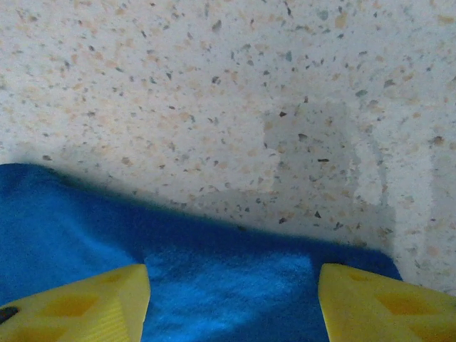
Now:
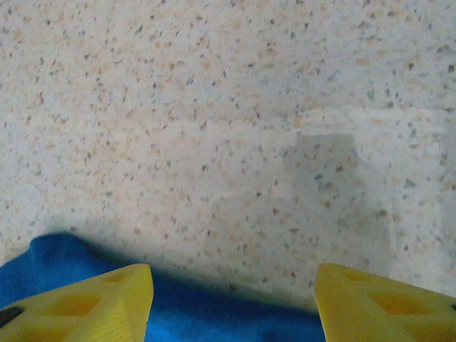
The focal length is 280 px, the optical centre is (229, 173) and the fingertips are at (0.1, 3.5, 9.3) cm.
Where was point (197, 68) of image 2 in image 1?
out of view
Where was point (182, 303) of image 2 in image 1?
[178, 236]
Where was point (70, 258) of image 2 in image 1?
[39, 191]
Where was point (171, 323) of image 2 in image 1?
[163, 258]
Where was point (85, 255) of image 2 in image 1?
[58, 189]
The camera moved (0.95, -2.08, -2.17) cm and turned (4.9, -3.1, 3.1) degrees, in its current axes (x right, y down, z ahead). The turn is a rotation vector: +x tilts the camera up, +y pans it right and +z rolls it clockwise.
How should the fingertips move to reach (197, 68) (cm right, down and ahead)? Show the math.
In image 1: out of view, so can't triangulate
Depth: about 12.3 cm
Right of the camera = (x - centre x) * depth / focal length = (197 - 229) * 12.3 / 280 = -1.4 cm
Down from the camera = (y - centre y) * depth / focal length = (68 - 173) * 12.3 / 280 = -4.6 cm
From the fingertips = (right, down, depth) - fingertips = (-1.4, -4.6, 12.3) - (0.1, 3.5, 9.3) = (-1.5, -8.1, 3.0) cm
Between the fingers? no
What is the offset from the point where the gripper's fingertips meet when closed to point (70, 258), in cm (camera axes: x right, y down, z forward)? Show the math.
In image 1: (39, 191)
Lens distortion: small
Without the rotation = (39, 191) rotated by (-4.9, 3.1, -3.1) degrees = (60, 224)
Disparity in y = 224 - 258 = -34 px
Pixels from centre = 224 - 173 = 51 px
Depth = (focal length * move down - pixels from centre * move ahead) / disparity = (280 * (-2.08) - 51 * (-2.17)) / (-34) = (-582.4 - (-110.67)) / (-34) = -471.73 / (-34) = 13.9 cm
Right of the camera = (x - centre x) * depth / focal length = (70 - 229) * 13.9 / 280 = -7.9 cm
Down from the camera = (y - centre y) * depth / focal length = (258 - 173) * 13.9 / 280 = 4.2 cm
From the fingertips = (right, down, depth) - fingertips = (-7.9, 4.2, 13.9) - (0.1, 3.5, 9.3) = (-8.0, 0.7, 4.6) cm
Between the fingers? no
